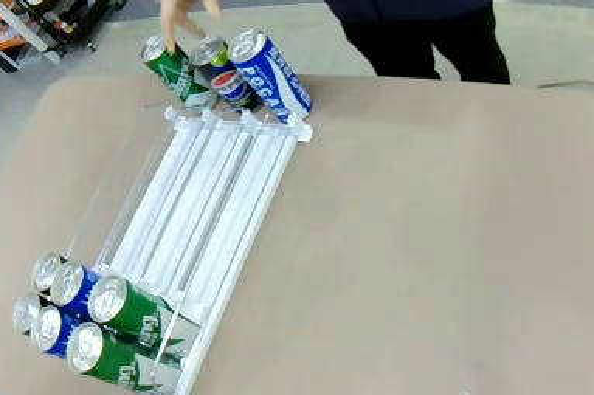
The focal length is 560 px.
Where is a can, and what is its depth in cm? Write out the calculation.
Location: (267, 72)
Edges: (254, 89), (287, 64)
Size in pixels = sqrt((287 - 254)^2 + (89 - 64)^2) = 41 px
True size: about 5.1 cm
Depth = focal length * true size / size in pixels = 560 * 5.1 / 41 = 69.7 cm
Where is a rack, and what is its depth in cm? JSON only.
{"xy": [180, 237], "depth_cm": 71.6}
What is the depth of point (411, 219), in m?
0.590
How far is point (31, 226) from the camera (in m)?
0.901
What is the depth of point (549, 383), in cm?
46.0
